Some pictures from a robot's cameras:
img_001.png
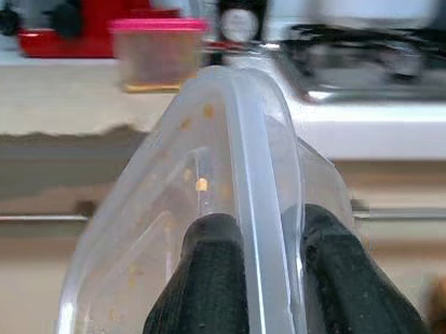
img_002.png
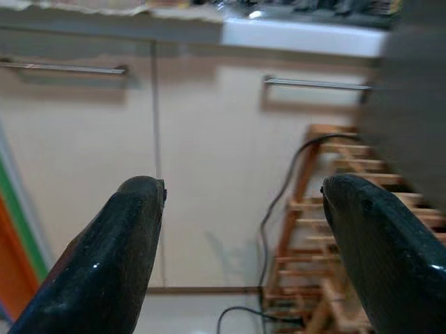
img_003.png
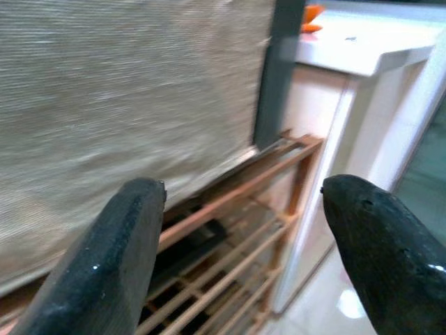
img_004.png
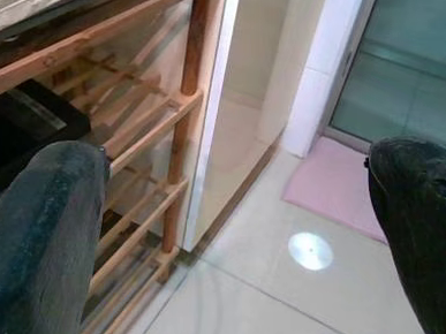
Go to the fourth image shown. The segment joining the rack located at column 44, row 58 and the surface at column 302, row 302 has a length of 81.0 cm.
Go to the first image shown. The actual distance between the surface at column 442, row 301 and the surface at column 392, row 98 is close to 20.7 cm.
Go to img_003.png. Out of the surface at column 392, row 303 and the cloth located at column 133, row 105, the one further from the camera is the cloth located at column 133, row 105.
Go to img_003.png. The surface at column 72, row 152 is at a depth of 18.9 cm.
